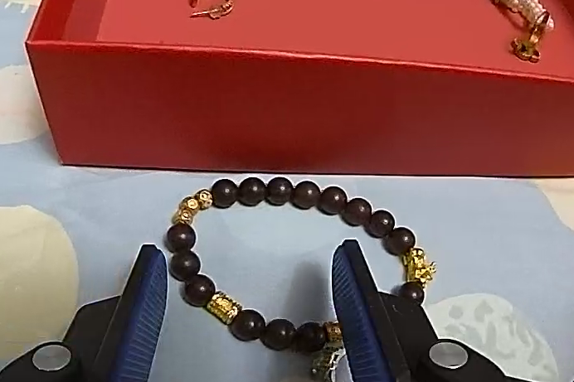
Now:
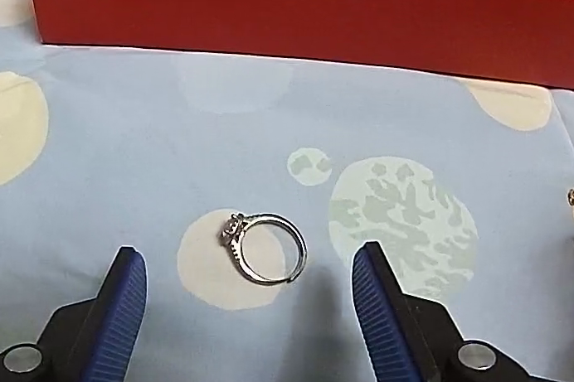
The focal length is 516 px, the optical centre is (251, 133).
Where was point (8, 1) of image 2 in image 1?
[18, 106]
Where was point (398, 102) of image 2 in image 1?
[475, 221]
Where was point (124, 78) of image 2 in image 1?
[164, 213]
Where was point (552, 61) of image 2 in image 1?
out of view
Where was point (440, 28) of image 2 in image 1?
[523, 137]
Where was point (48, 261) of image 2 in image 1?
out of view
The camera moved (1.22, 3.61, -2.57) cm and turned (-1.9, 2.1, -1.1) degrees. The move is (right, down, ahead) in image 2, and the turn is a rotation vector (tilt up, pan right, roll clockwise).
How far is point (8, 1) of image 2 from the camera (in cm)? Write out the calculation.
In image 1: (18, 106)
Lens distortion: too large to triangulate
Depth ≈ 18.4 cm
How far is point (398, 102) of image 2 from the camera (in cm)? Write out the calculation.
In image 1: (475, 221)
Lens distortion: too large to triangulate
Depth ≈ 18.2 cm
